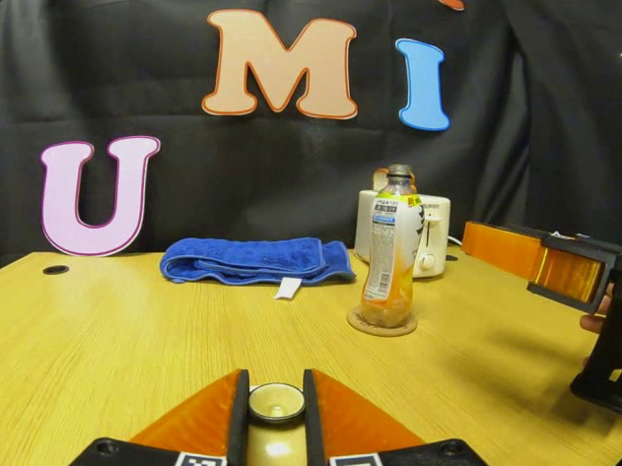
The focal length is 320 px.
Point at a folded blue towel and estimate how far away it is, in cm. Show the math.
Position in the image: (255, 260)
Edges: (160, 261), (348, 261)
Size in pixels = 348 - 160 = 188 px
Actual size ~ 32.3 cm
Depth = focal length * actual size / size in pixels = 320 * 32.3 / 188 = 55.0 cm
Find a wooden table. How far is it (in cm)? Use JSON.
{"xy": [43, 342], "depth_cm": 25.0}
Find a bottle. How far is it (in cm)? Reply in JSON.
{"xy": [390, 257], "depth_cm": 31.1}
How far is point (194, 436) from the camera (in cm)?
7.8
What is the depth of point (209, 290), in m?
0.452
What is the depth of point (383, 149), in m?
0.684
